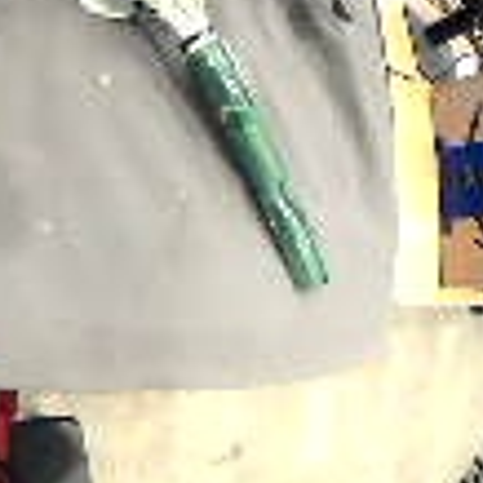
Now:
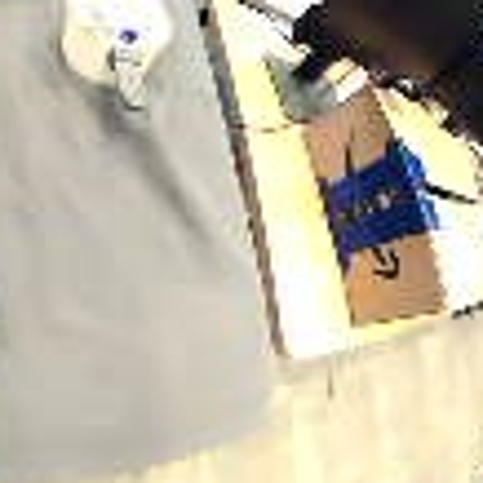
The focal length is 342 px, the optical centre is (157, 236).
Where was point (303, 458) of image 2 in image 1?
[315, 407]
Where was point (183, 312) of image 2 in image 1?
[345, 231]
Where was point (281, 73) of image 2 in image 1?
[417, 28]
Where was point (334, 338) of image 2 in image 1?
[420, 293]
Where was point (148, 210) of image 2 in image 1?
[328, 121]
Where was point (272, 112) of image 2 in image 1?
[408, 62]
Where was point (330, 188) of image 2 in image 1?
[448, 150]
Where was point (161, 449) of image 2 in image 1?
[305, 363]
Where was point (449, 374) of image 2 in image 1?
[455, 367]
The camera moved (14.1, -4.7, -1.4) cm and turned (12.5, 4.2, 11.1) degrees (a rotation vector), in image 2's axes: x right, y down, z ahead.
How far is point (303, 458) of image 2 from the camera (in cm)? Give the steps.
Same point in image 1: (315, 407)
Lens distortion: too large to triangulate
Depth by eye ~ 115.2 cm
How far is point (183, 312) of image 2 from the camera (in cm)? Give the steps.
Same point in image 1: (345, 231)
Lens distortion: too large to triangulate
Depth by eye ~ 34.3 cm
